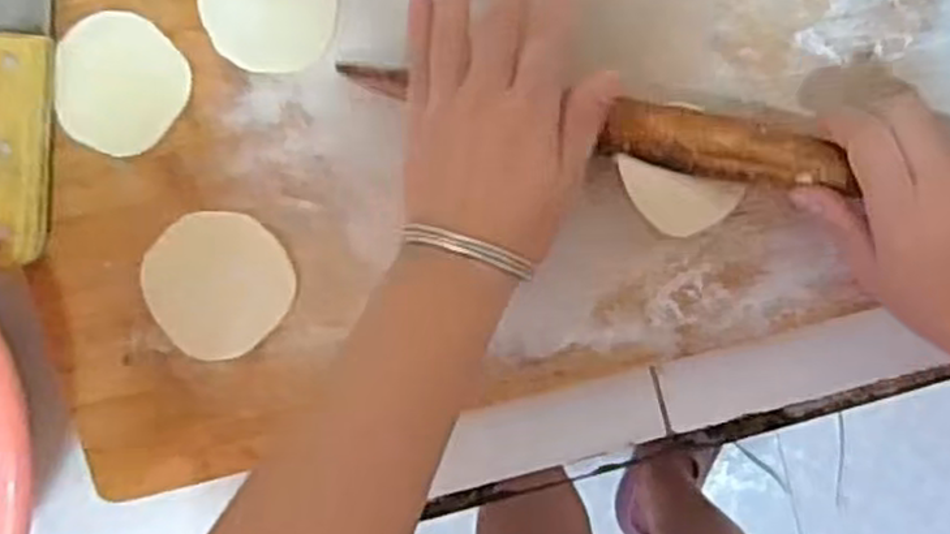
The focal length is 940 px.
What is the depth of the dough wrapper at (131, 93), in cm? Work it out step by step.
Opposite edges: (123, 11), (123, 158)
Physical size ≈ 7.3 cm
Apparent size = 158 − 11 = 147 px
Distance from the camera = focal length × physical size ÷ apparent size = 940 × 7.3 ÷ 147 = 46.7 cm
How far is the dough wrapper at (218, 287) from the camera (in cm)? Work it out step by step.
Opposite edges: (139, 287), (297, 287)
Physical size ≈ 7.9 cm
Apparent size = 297 − 139 = 158 px
Distance from the camera = focal length × physical size ÷ apparent size = 940 × 7.9 ÷ 158 = 47.0 cm
